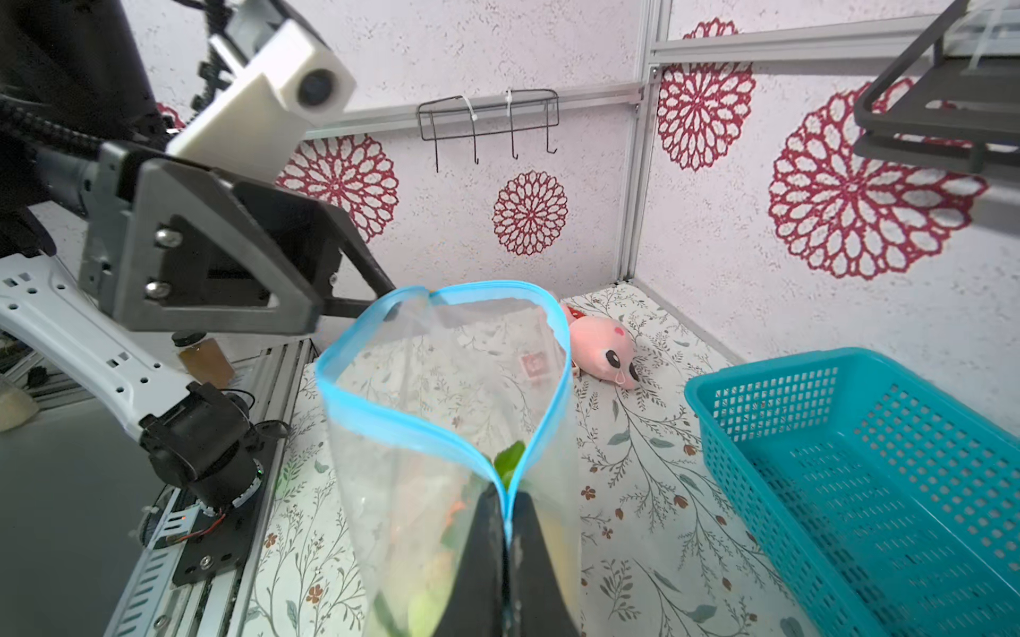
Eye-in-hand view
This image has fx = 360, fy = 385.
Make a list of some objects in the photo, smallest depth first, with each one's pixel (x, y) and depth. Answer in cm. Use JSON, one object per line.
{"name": "teal plastic basket", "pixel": [886, 504], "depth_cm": 39.6}
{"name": "pink plush toy", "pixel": [602, 347], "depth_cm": 52.9}
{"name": "black wire hook rack", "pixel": [452, 109], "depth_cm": 59.4}

